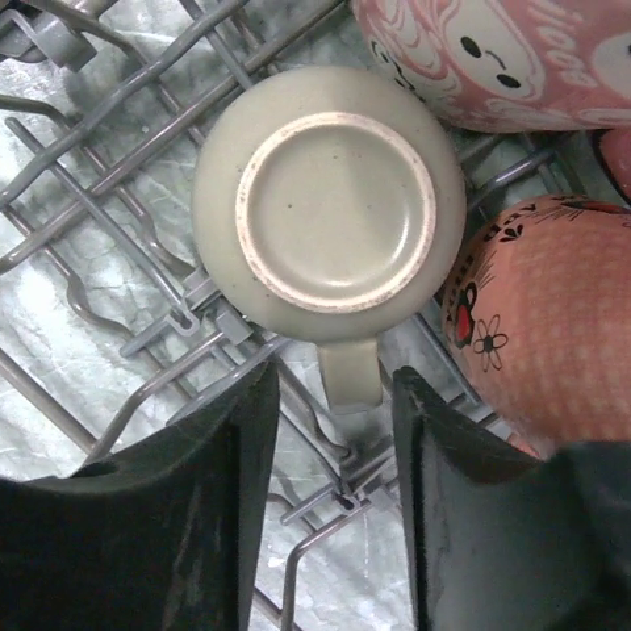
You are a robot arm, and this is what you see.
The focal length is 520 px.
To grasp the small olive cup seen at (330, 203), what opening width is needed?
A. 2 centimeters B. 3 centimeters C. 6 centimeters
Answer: C
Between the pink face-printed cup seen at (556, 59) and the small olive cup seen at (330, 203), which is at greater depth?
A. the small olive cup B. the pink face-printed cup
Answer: A
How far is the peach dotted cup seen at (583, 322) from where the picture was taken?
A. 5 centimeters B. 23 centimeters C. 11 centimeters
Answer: C
